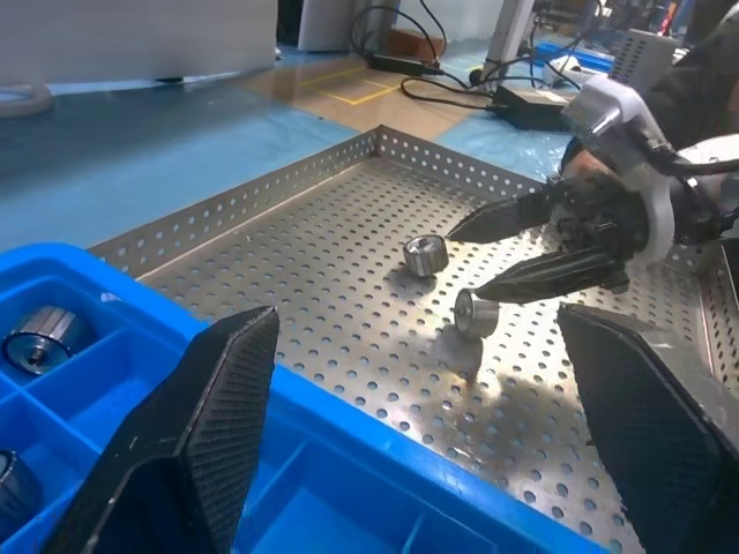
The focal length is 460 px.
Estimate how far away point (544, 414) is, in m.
0.286
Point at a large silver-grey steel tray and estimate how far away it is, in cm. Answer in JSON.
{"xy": [306, 239], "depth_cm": 41.4}
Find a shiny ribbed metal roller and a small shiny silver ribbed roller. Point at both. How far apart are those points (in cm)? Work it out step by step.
Shiny ribbed metal roller: at (52, 334), depth ≈ 24.0 cm
Small shiny silver ribbed roller: at (424, 253), depth ≈ 37.6 cm
Offset across the image ≈ 22.0 cm
Depth offset = 37.6 - 24.0 = 13.6 cm
Distance = √(offset across the image² + depth offset²) = √(22.0² + 13.6²) = 25.9 cm
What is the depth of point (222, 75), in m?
0.777
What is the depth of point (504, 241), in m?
0.460
